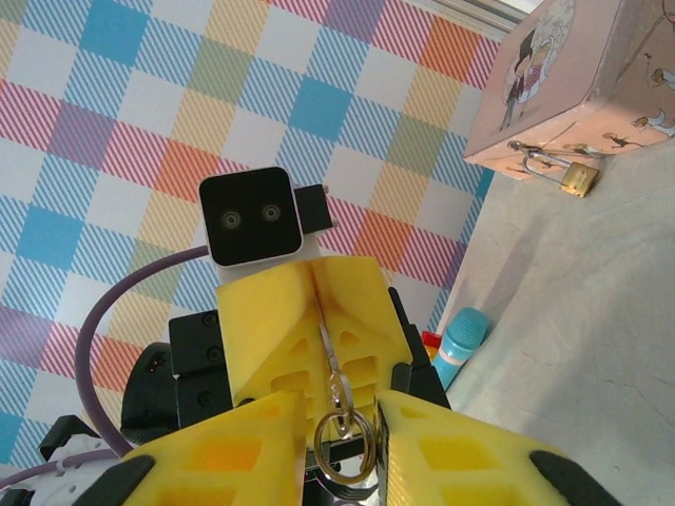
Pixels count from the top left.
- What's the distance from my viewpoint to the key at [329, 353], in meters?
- 0.099 meters
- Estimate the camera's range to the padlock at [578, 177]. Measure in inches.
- 16.4 inches
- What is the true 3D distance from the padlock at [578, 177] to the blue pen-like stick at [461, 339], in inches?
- 8.9 inches
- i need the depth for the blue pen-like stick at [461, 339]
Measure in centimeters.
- 51.0 centimeters
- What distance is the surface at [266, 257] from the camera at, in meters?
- 0.187 meters
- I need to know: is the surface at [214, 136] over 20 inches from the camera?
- yes
